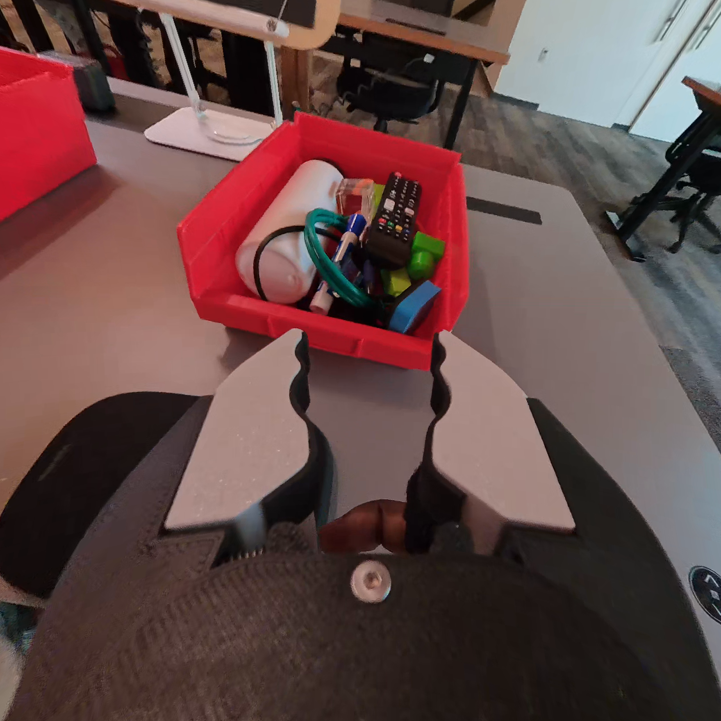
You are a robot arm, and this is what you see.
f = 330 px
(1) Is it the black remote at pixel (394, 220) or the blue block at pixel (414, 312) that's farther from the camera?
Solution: black remote
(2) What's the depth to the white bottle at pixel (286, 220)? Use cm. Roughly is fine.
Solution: 31
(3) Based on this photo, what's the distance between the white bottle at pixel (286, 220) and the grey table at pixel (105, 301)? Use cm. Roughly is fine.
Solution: 19
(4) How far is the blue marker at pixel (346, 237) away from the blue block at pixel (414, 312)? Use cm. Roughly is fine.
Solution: 12
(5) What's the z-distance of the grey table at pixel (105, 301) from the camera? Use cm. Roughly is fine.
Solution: 32
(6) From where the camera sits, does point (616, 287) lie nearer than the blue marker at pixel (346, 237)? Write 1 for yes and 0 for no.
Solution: 0
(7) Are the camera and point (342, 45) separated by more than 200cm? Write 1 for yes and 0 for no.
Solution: 0
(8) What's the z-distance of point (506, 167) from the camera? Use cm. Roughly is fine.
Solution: 253
